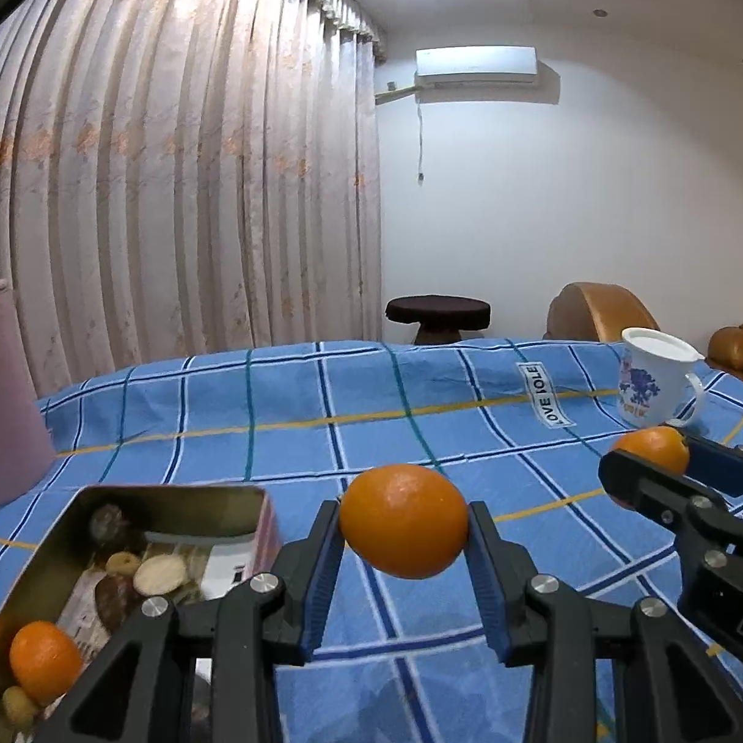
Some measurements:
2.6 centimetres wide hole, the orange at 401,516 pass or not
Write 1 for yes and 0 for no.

0

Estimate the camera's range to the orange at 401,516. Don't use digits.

ten centimetres

